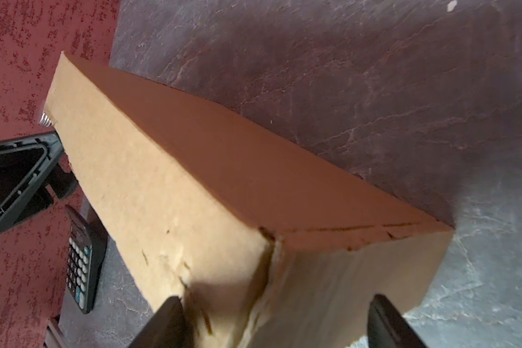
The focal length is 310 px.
left-right and up-down from the gripper axis to the cardboard at (245, 227) = 0.6 cm to the left; 3.0 cm up
range to the cardboard at (245, 227) = 8.2 cm
